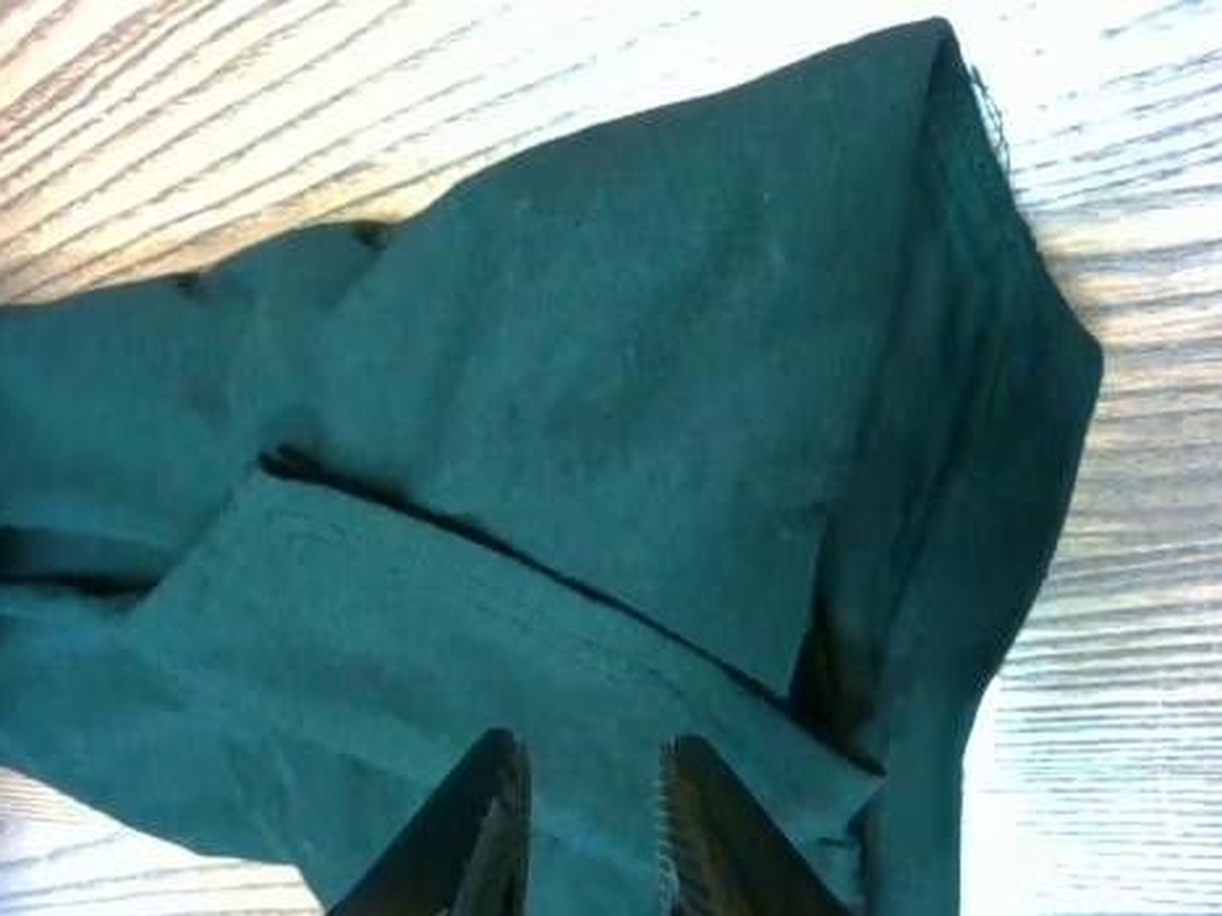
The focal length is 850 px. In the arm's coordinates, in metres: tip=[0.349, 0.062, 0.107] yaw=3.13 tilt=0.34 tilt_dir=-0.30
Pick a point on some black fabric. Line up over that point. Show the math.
Black fabric: pixel (582, 461)
Spot straight below the gripper: (735, 497)
Error right in the image ≈ -0.034 m
Error up in the image ≈ 0.005 m
Image right, in the arm's axes = (cos(yaw), sin(yaw)) = (cos(3.13), sin(3.13)) = (-1.000, 0.012)
Image up, in the arm's axes = (-sin(yaw), cos(yaw)) = (-0.012, -1.000)
Move = error right · image right + error up · image up = -0.034 · (-1.000, 0.012) + 0.005 · (-0.012, -1.000) = (0.034, -0.005) m
New position = tip + move = (0.349, 0.062) + (0.034, -0.005) = (0.383, 0.057) m
Length of the move = √(0.034² + (-0.005)²) = 0.034 m
Lined up before the move (within 0.02 m)? 0.034 ≥ 0.02, so no
